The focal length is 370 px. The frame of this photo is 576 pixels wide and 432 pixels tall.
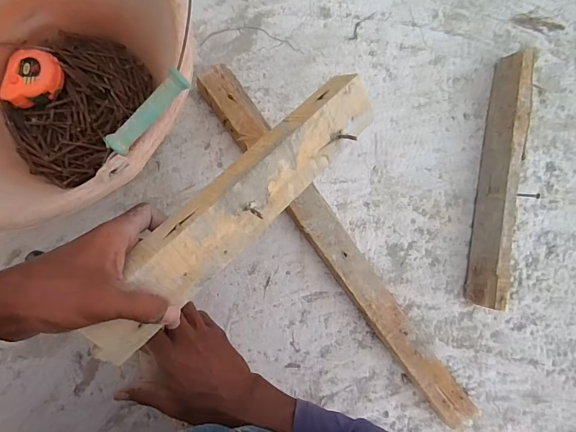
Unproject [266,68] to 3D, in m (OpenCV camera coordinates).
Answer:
(-0.032, -0.207, 0.515)

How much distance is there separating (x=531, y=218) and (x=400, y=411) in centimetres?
36.3

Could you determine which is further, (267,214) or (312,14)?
(312,14)

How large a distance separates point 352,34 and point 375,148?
0.168 metres

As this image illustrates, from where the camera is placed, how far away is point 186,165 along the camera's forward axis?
495 millimetres

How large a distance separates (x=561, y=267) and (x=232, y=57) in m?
0.609

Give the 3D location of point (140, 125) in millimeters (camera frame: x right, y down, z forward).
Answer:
(-115, -70, 279)

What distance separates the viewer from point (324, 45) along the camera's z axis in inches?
20.98

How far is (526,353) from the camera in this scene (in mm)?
611

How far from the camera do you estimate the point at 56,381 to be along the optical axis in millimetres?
457

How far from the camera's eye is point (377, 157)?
554mm

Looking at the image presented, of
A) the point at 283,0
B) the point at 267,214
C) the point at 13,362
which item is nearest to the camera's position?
the point at 267,214

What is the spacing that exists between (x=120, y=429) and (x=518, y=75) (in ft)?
2.397

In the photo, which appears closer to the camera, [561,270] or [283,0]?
[283,0]

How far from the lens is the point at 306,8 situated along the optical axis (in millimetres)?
525

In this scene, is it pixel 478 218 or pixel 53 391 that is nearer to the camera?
pixel 53 391

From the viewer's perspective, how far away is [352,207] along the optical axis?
1.798 ft

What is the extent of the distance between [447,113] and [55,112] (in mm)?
541

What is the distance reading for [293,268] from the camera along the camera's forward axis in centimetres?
52.9

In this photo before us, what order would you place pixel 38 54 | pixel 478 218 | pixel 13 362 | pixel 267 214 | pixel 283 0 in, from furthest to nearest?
pixel 478 218 > pixel 283 0 > pixel 13 362 > pixel 38 54 > pixel 267 214

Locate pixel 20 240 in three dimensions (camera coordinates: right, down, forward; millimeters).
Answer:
(-351, 32, 463)

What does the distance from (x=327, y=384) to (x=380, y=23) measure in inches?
20.97

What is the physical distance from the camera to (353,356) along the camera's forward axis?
0.550 m
